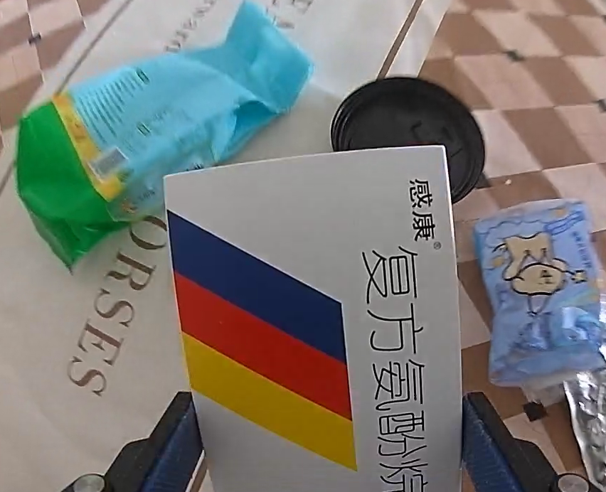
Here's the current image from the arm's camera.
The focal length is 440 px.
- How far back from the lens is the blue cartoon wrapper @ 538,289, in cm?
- I'd estimate 23.1 cm.
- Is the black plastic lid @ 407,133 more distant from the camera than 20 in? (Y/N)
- N
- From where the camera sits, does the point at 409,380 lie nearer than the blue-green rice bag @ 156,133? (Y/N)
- Y
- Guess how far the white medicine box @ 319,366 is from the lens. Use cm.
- About 10.1 cm.
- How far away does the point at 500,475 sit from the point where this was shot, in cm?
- Approximately 7.5 cm.
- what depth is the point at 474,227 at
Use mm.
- Approximately 259 mm.
